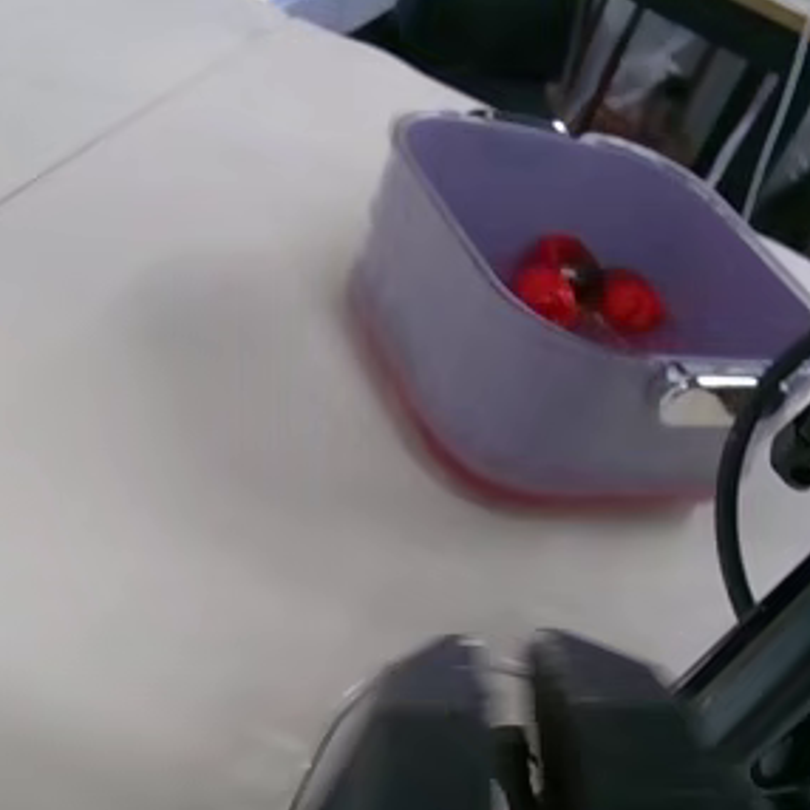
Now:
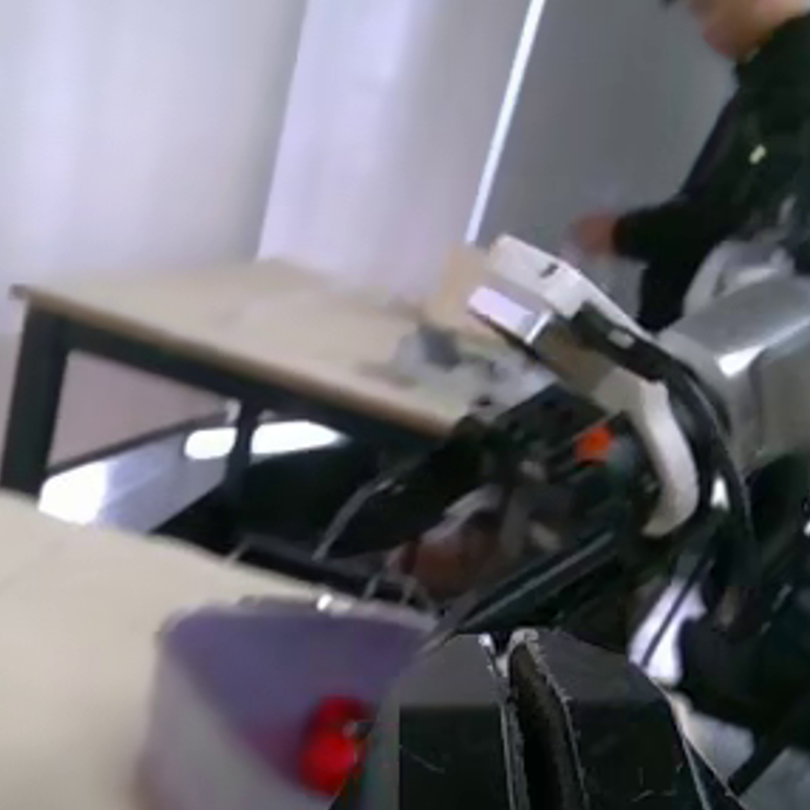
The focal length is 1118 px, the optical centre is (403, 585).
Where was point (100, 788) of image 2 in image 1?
[311, 297]
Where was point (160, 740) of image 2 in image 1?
[385, 250]
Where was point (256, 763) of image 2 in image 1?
[500, 281]
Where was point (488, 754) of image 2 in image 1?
on the gripper
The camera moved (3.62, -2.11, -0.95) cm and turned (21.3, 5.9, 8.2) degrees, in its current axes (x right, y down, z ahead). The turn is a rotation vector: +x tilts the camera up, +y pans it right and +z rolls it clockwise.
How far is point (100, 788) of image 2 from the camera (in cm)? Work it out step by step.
Match in image 1: (311, 297)
Lens distortion: small
With the camera's turn undone = (311, 297) rotated by (-21.3, -5.9, -8.2) degrees = (186, 742)
Disparity in x = 186 - 100 = 86 px
Pixels from centre = 186 - 403 = -217 px
Depth = (focal length · move right - pixels from centre · move ahead) / disparity = (1118 · 3.62 - (-217) · (-0.95)) / 86 = (4047.16 - 206.15) / 86 = 3841.01 / 86 = 44.7 cm
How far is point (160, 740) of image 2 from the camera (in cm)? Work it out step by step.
Match in image 1: (385, 250)
Lens distortion: small
With the camera's turn undone = (385, 250) rotated by (-21.3, -5.9, -8.2) degrees = (254, 687)
Disparity in x = 254 - 160 = 94 px
Pixels from centre = 254 - 403 = -149 px
Depth = (focal length · move right - pixels from centre · move ahead) / disparity = (1118 · 3.62 - (-149) · (-0.95)) / 94 = (4047.16 - 141.55) / 94 = 3905.61 / 94 = 41.5 cm
